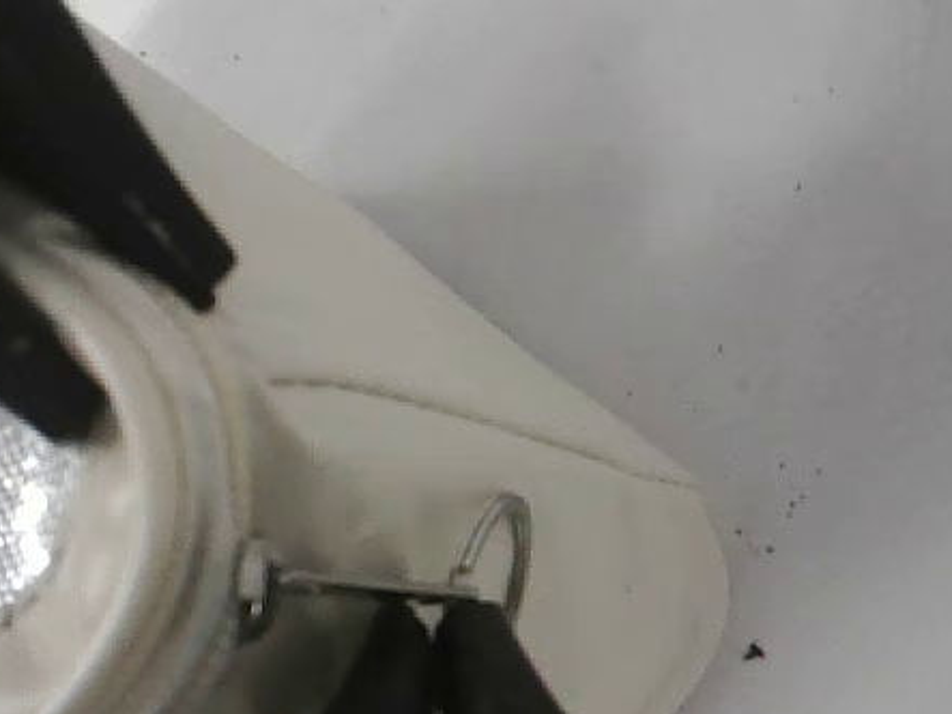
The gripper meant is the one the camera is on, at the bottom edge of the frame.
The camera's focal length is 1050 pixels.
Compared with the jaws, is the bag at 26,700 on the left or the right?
left
